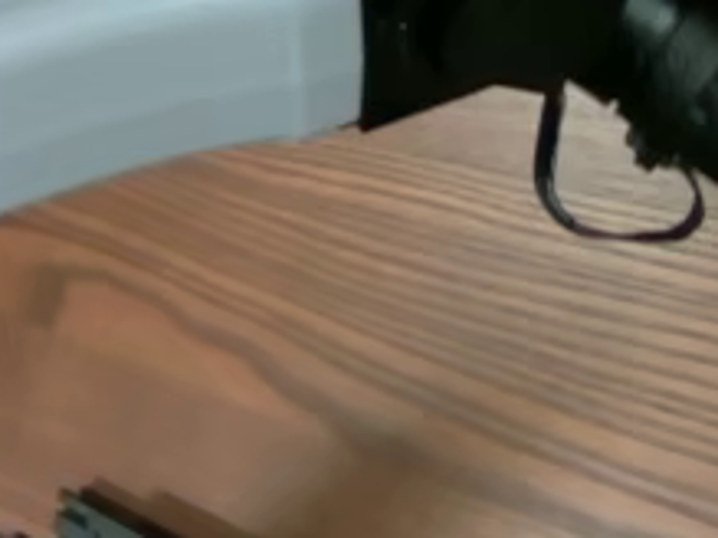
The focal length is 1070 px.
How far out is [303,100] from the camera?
0.813 feet

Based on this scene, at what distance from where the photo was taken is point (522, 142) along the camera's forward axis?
0.482m

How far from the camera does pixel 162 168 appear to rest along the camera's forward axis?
2.183ft

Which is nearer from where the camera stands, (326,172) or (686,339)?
(686,339)

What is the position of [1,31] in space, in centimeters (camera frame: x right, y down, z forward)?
(-6.7, -4.6, 21.3)

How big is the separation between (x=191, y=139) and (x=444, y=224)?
0.910 ft

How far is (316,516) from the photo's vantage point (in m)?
0.555

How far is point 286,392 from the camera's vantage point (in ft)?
1.893

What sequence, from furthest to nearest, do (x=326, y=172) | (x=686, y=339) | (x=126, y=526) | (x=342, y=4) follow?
(x=126, y=526), (x=326, y=172), (x=686, y=339), (x=342, y=4)

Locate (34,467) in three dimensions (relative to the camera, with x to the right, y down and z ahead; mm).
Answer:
(-206, 127, 733)

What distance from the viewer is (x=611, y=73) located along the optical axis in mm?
306

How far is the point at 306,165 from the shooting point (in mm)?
580

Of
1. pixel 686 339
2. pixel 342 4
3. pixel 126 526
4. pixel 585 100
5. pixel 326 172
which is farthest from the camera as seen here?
pixel 126 526

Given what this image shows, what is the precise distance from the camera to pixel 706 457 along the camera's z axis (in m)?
0.411

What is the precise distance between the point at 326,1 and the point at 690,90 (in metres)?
0.123

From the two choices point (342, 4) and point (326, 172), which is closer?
point (342, 4)

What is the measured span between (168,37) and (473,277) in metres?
0.293

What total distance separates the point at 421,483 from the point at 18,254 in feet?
1.253

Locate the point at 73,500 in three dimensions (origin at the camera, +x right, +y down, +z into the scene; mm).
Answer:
(-166, 137, 672)

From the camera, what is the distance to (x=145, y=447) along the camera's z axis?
0.654 meters

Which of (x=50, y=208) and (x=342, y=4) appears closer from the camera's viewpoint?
(x=342, y=4)

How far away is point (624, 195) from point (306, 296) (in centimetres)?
19.5

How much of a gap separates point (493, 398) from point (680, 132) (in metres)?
0.206
